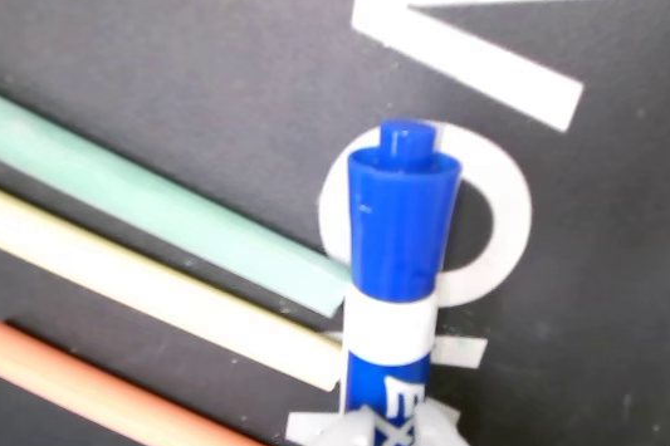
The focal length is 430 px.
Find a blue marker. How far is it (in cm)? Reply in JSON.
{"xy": [405, 182], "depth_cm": 6.2}
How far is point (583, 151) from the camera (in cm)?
7.4
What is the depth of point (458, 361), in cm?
9.3
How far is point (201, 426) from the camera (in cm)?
10.1
